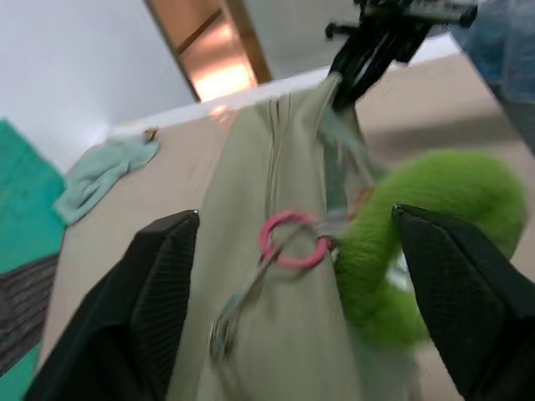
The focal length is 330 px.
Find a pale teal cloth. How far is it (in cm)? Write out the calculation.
Pixel: (118, 158)
Edges: (55, 209), (139, 139)
Apparent size = sqrt((139 - 55)^2 + (209 - 139)^2) = 109 px
Real size: about 19.5 cm
Depth = focal length * real size / apparent size = 330 * 19.5 / 109 = 59.0 cm
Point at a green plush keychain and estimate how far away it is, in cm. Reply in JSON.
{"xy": [471, 185], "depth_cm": 9.8}
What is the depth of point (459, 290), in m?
0.069
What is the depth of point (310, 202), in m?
0.134
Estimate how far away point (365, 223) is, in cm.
10.5
